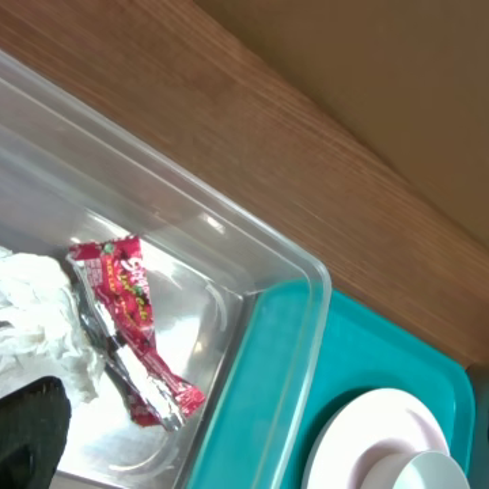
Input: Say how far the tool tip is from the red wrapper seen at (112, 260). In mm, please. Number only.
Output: 230
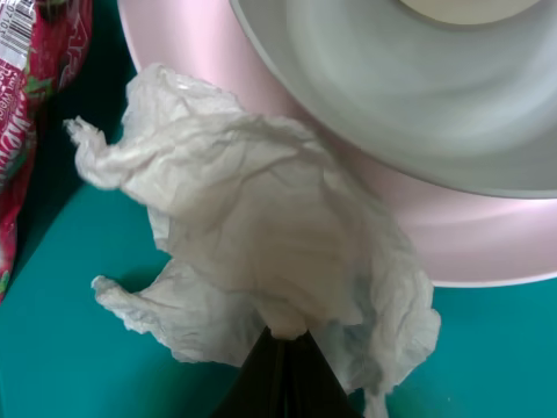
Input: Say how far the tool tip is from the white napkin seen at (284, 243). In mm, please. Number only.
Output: 26
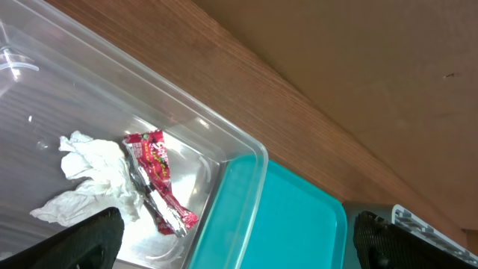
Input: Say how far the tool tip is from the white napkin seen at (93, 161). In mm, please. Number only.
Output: 237
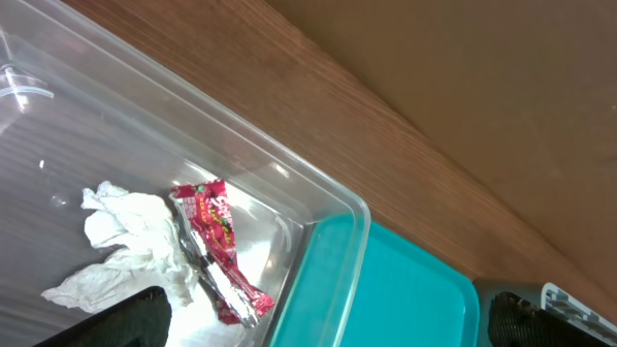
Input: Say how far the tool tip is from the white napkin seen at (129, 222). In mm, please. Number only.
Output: 237
